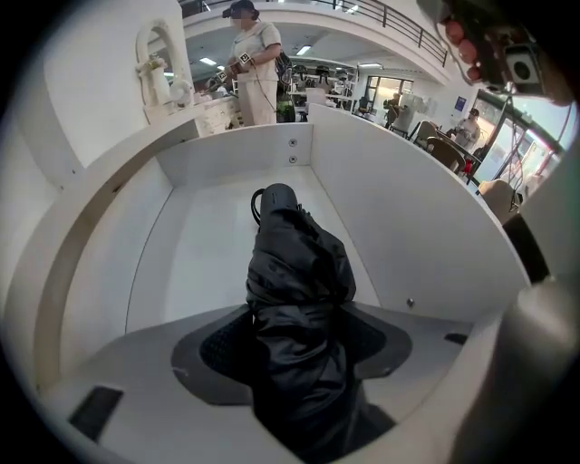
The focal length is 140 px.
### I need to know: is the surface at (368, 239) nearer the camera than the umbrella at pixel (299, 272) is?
No.

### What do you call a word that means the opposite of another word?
It is called an antonym.

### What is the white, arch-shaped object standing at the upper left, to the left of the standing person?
A white arched frame, possibly a mirror

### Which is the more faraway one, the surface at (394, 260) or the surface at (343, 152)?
surface at (343, 152)

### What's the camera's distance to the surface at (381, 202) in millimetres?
104

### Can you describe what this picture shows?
A wide-angle view from a gripper shows a folded black umbrella in front of a white, open compartment, with people and furniture in a bright room behind it.

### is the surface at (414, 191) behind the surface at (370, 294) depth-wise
No.

